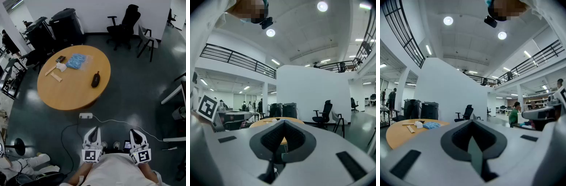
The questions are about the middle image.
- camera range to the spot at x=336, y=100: 5 ft.
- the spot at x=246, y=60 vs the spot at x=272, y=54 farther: The spot at x=272, y=54.
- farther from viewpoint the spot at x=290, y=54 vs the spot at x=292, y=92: The spot at x=290, y=54.
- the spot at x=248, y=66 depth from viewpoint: 8 ft.
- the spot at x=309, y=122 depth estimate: 7 ft.
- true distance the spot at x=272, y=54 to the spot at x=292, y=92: 11 ft.
